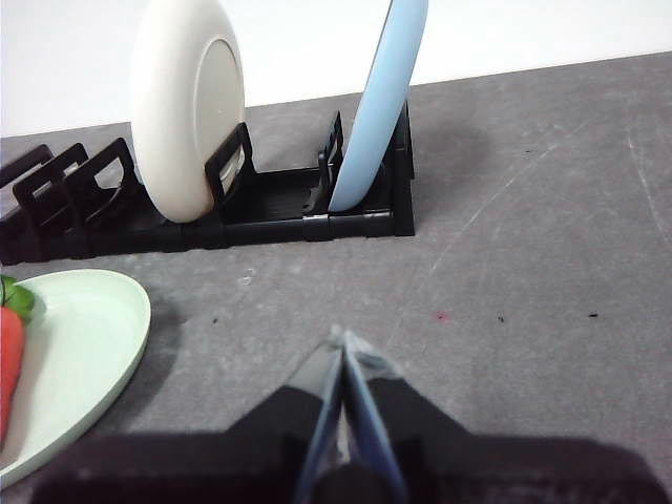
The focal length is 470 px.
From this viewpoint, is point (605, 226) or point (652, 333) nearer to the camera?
point (652, 333)

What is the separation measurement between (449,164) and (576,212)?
0.483 feet

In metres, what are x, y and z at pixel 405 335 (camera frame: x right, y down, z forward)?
(0.039, 0.054, 0.298)

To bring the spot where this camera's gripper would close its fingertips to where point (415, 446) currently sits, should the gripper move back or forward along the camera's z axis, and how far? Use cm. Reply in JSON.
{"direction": "back", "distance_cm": 7.1}

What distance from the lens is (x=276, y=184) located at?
503 mm

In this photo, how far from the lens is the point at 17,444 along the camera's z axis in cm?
27.6

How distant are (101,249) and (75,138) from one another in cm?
46.2

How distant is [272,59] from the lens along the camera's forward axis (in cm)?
74.2

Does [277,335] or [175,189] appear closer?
[277,335]

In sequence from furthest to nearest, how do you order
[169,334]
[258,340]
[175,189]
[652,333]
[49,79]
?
[49,79], [175,189], [169,334], [258,340], [652,333]

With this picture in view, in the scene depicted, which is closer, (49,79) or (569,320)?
(569,320)

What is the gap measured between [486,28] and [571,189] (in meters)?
0.382

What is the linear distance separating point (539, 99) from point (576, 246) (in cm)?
32.4

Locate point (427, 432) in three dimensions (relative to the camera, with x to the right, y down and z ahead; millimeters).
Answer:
(14, 30, 80)

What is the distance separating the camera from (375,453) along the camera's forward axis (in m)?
0.086

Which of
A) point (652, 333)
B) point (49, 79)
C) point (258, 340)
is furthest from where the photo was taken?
point (49, 79)

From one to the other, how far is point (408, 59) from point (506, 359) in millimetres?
198

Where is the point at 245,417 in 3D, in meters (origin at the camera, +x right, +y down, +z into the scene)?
(-0.018, 0.030, 0.084)

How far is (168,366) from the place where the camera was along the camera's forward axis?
0.312 m

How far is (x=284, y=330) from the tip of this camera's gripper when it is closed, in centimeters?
19.4

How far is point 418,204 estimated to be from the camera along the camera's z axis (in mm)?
432

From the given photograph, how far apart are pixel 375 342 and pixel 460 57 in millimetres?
557

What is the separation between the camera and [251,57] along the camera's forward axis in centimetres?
74.3

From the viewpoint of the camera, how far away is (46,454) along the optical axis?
0.251 m

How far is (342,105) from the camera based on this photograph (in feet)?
2.325

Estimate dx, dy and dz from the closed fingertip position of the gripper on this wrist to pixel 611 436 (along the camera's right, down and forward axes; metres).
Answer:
(0.125, 0.061, 0.089)

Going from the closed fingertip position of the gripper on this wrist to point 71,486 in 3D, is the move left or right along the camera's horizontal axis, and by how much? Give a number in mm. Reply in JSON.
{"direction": "left", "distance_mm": 30}
